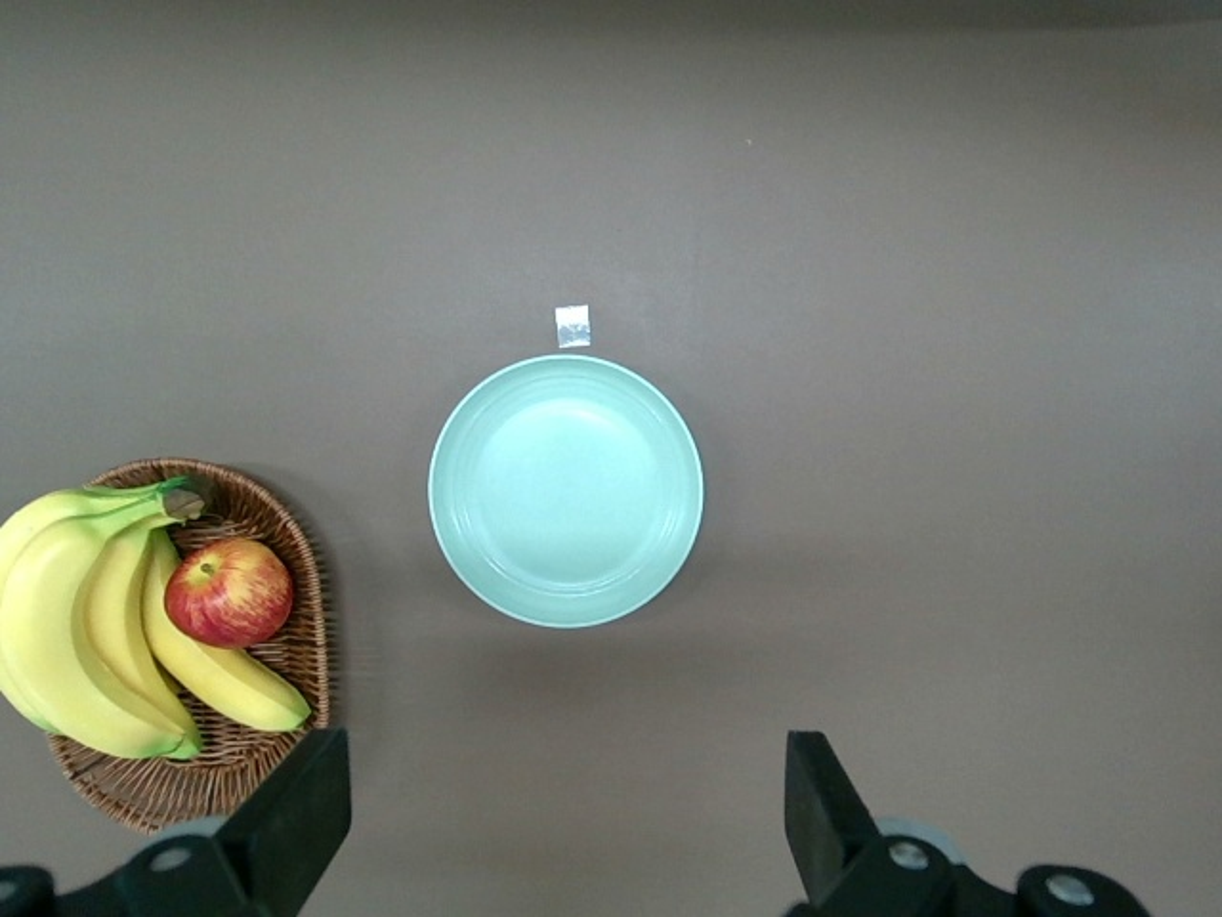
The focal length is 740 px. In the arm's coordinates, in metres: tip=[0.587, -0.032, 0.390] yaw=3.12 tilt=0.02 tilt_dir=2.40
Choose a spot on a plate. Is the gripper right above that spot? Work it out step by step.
Plate: at (566, 478)
Going straight down, the gripper lands at: (596, 498)
Error right in the image ≈ -0.021 m
Error up in the image ≈ 0.016 m
Image right, in the arm's axes = (cos(yaw), sin(yaw)) = (cos(3.12), sin(3.12)) = (-1.000, 0.022)
Image up, in the arm's axes = (-sin(yaw), cos(yaw)) = (-0.022, -1.000)
Move = error right · image right + error up · image up = -0.021 · (-1.000, 0.022) + 0.016 · (-0.022, -1.000) = (0.021, -0.016) m
Target = tip + move = (0.587, -0.032) + (0.021, -0.016) = (0.608, -0.048) m
Length of the move = √(0.021² + (-0.016)²) = 0.026 m
Lined up (within 0.02 m)? 0.026 ≥ 0.02, so no
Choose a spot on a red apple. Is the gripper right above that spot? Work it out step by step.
Red apple: at (231, 587)
Going straight down, the gripper lands at: (596, 498)
Error right in the image ≈ -0.234 m
Error up in the image ≈ -0.042 m
Image right, in the arm's axes = (cos(yaw), sin(yaw)) = (cos(3.12), sin(3.12)) = (-1.000, 0.022)
Image up, in the arm's axes = (-sin(yaw), cos(yaw)) = (-0.022, -1.000)
Move = error right · image right + error up · image up = -0.234 · (-1.000, 0.022) + (-0.042) · (-0.022, -1.000) = (0.235, 0.037) m
Target = tip + move = (0.587, -0.032) + (0.235, 0.037) = (0.822, 0.005) m
Length of the move = √(0.235² + 0.037²) = 0.238 m
Lined up (within 0.02 m)? 0.238 ≥ 0.02, so no
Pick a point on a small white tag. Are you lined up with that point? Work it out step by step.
Small white tag: at (569, 316)
Going straight down, the gripper lands at: (596, 498)
Error right in the image ≈ -0.016 m
Error up in the image ≈ 0.133 m
Image right, in the arm's axes = (cos(yaw), sin(yaw)) = (cos(3.12), sin(3.12)) = (-1.000, 0.022)
Image up, in the arm's axes = (-sin(yaw), cos(yaw)) = (-0.022, -1.000)
Move = error right · image right + error up · image up = -0.016 · (-1.000, 0.022) + 0.133 · (-0.022, -1.000) = (0.013, -0.133) m
Target = tip + move = (0.587, -0.032) + (0.013, -0.133) = (0.600, -0.165) m
Length of the move = √(0.013² + (-0.133)²) = 0.134 m
Lined up (within 0.02 m)? 0.134 ≥ 0.02, so no
